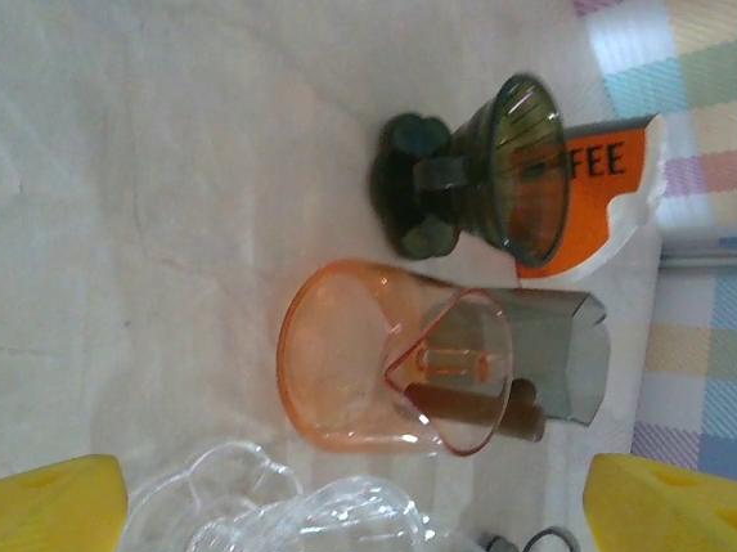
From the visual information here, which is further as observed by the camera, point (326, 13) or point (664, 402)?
point (664, 402)

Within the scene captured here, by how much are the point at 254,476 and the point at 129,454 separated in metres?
0.066

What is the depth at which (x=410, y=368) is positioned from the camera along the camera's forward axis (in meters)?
0.308

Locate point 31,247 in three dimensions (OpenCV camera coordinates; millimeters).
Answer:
(-116, -10, 169)

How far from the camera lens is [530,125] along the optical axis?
0.301 metres

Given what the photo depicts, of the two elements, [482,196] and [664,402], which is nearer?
[482,196]

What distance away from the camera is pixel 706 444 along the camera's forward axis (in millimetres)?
761

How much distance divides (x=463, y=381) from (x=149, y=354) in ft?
0.524

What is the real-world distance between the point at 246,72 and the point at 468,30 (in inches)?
8.77

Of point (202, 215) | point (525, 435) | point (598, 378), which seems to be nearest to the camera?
point (202, 215)

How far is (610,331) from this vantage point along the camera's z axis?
2.193ft

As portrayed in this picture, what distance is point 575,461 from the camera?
576 mm

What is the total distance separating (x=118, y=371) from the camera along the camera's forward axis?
19.1 centimetres

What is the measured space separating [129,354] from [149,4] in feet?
0.460

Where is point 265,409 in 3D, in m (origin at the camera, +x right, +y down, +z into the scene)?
(-0.051, 0.066, 0.245)

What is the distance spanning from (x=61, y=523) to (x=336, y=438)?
21.8 cm

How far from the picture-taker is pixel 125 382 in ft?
0.631

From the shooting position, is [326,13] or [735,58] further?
[735,58]

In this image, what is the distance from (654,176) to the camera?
364mm

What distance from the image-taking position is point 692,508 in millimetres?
69

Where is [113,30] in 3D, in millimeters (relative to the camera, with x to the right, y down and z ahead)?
(-97, -94, 190)

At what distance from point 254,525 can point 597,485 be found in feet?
0.643

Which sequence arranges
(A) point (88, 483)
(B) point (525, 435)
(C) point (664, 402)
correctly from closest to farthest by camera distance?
(A) point (88, 483)
(B) point (525, 435)
(C) point (664, 402)
